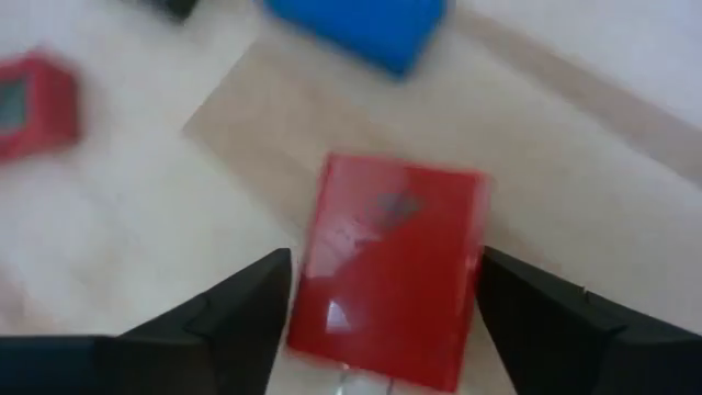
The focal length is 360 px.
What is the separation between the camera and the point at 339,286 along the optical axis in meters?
0.087

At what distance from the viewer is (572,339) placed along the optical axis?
0.215ft

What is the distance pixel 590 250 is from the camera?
0.107m

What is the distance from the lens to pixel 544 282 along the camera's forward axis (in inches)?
3.11

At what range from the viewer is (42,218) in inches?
5.65

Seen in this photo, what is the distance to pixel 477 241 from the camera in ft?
0.281

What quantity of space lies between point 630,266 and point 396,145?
7.9 centimetres

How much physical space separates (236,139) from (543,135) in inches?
4.20

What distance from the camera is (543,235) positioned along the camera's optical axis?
0.110 meters

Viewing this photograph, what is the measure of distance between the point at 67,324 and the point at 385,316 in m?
0.128

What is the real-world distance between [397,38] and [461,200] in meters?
0.059

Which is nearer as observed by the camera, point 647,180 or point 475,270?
point 475,270

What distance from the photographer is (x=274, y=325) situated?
3.53 inches

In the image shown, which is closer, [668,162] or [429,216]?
[429,216]

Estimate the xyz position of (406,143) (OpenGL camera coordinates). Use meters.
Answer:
(0.018, 0.020, -0.121)

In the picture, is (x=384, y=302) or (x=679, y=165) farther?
(x=679, y=165)

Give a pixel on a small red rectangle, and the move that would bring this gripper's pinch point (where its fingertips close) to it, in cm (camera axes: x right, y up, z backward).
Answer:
[391,263], offset (-0.1, 0.4, 2.3)

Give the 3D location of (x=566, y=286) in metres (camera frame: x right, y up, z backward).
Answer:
(0.047, -0.019, -0.077)
